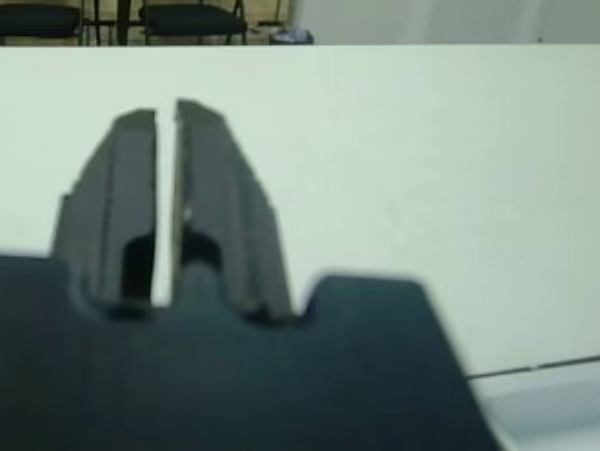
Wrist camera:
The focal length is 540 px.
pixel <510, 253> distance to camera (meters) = 0.332
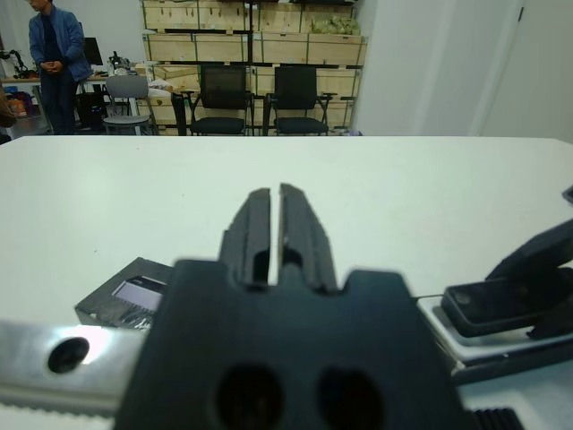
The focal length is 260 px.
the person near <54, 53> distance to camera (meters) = 1.993
